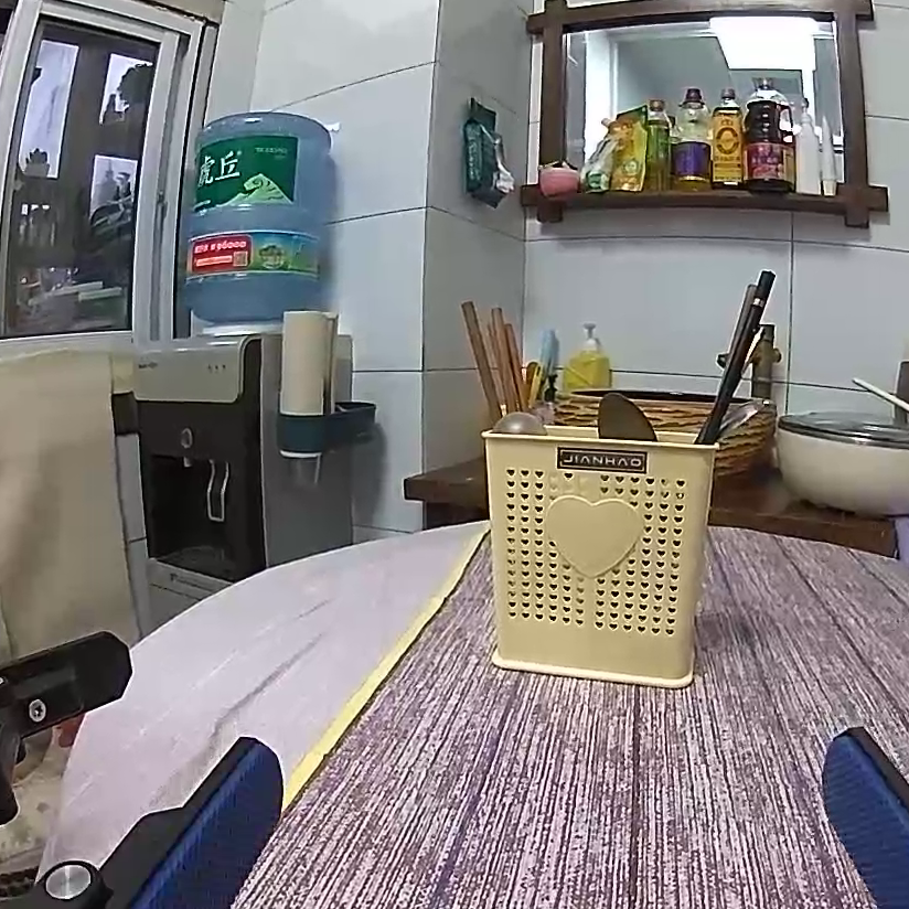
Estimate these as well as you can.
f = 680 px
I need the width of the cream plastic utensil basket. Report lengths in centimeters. 13.2
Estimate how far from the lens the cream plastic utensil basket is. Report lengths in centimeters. 40.5
